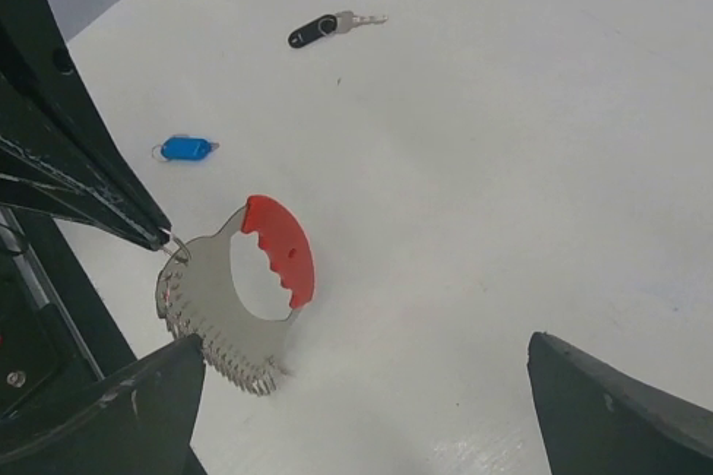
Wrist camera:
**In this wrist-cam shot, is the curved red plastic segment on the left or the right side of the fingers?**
Left

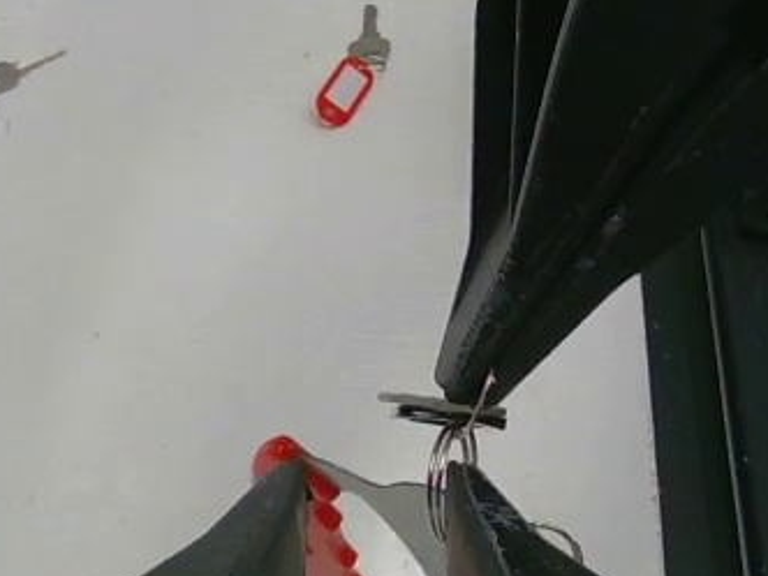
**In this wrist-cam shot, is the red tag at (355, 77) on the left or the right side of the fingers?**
Left

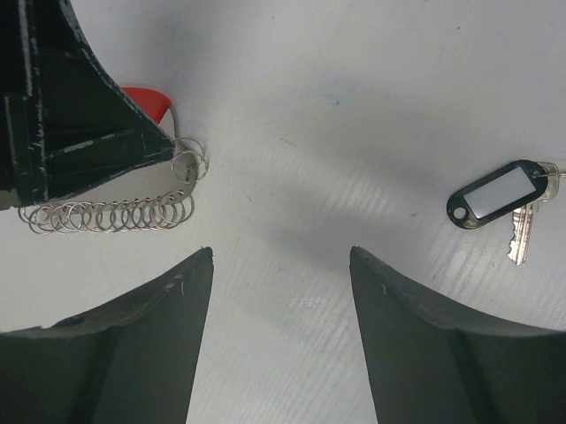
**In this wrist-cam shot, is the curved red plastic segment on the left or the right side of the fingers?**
Left

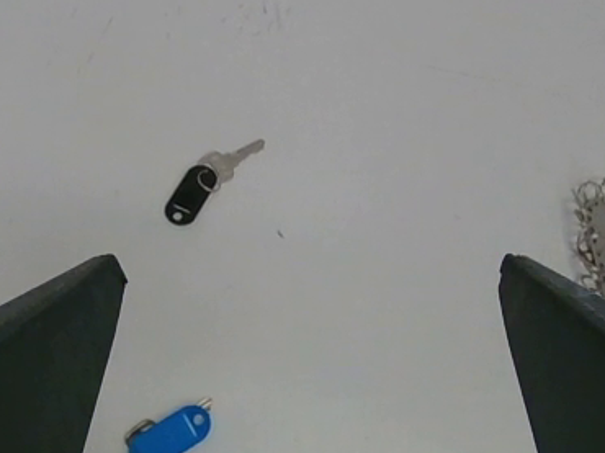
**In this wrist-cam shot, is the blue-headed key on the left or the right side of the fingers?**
Left

